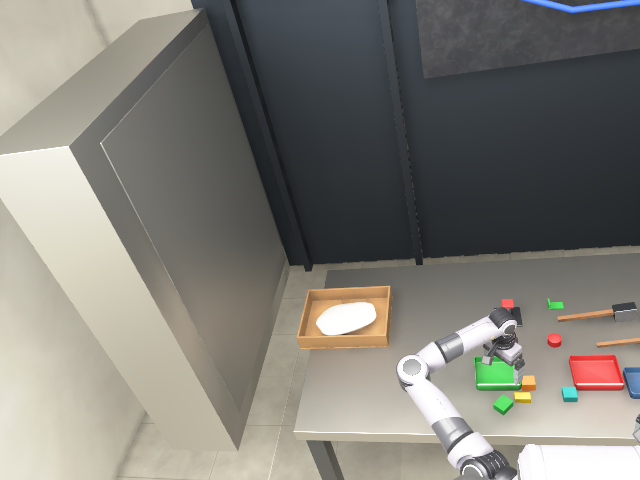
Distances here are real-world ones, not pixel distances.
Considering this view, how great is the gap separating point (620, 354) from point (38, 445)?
2238 millimetres

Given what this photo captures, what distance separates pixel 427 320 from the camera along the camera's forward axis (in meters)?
2.113

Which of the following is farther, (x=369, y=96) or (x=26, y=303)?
(x=26, y=303)

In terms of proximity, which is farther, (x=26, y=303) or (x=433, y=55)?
(x=26, y=303)

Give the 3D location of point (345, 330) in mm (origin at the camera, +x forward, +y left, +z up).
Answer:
(2108, -97, -343)

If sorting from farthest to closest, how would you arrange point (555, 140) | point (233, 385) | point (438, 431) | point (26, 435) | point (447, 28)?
point (26, 435), point (555, 140), point (233, 385), point (447, 28), point (438, 431)

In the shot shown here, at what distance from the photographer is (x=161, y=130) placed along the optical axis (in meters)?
1.552

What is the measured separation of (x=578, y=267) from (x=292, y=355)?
1.600 metres

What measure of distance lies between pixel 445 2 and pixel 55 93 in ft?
3.858

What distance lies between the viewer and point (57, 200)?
1285mm

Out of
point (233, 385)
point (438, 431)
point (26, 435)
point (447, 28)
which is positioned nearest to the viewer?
point (438, 431)

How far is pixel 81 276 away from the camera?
4.735 feet

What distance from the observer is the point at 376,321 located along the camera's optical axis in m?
2.151

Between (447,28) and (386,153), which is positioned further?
(386,153)

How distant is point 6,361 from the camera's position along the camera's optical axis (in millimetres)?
2157

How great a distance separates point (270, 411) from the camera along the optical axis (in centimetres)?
285.8

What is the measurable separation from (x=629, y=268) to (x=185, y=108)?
1.705m

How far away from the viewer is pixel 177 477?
2.676 m

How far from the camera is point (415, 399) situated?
1.434m

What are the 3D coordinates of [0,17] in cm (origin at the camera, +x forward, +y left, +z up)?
(224.6, 129.0, 89.8)

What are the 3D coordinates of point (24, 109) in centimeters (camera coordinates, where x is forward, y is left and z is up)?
(233.6, 124.1, 54.8)

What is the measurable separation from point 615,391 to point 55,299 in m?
2.201

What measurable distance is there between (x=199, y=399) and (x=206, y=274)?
0.388 m
